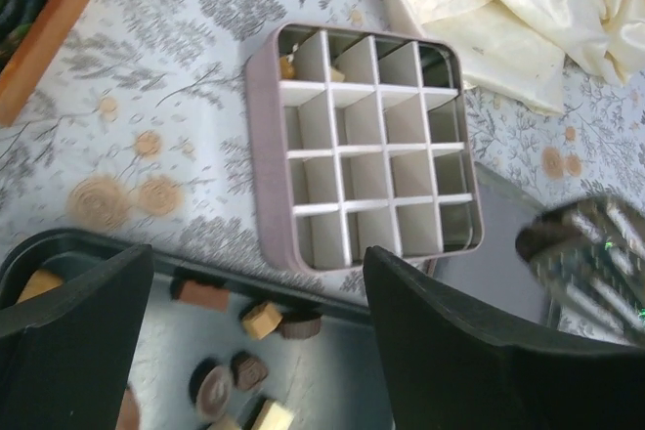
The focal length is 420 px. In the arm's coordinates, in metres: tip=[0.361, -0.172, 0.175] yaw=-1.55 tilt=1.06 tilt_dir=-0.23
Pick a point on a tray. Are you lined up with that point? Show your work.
Tray: pixel (365, 183)
Where the gripper would land if lowered straight down: (173, 255)
Offset right in the image: about 0.154 m
Offset up in the image: about 0.059 m
Image right, in the arm's axes = (cos(yaw), sin(yaw)) = (cos(-1.55), sin(-1.55)) = (0.021, -1.000)
Image up, in the arm's axes = (-sin(yaw), cos(yaw)) = (1.000, 0.021)
Move = offset right * image right + offset up * image up = 0.154 * (0.021, -1.000) + 0.059 * (1.000, 0.021) = (0.062, -0.153) m
New position = tip + move = (0.361, -0.172) + (0.062, -0.153) = (0.423, -0.325) m
Length of the move = sqrt(0.062^2 + (-0.153)^2) = 0.165 m
Lined up (within 0.02 m)? 0.165 >= 0.02, so no
